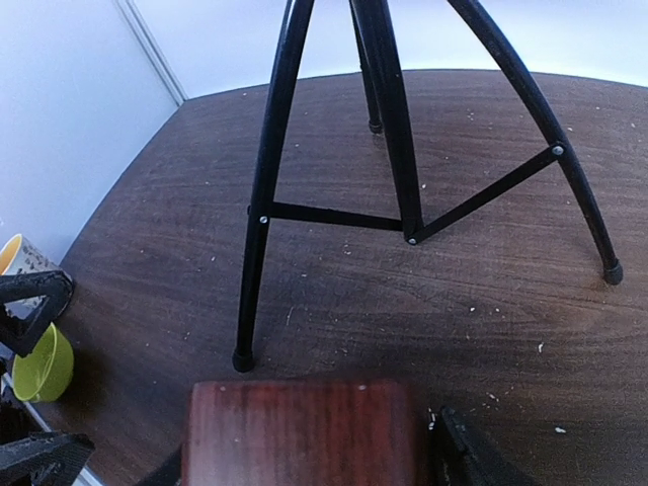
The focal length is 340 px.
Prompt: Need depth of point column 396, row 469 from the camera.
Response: Roughly 5.3 centimetres from the viewpoint.

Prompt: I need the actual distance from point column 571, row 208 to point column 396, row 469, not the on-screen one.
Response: It comes to 34.4 centimetres.

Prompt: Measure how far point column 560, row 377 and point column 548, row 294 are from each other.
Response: Looks like 7.4 centimetres.

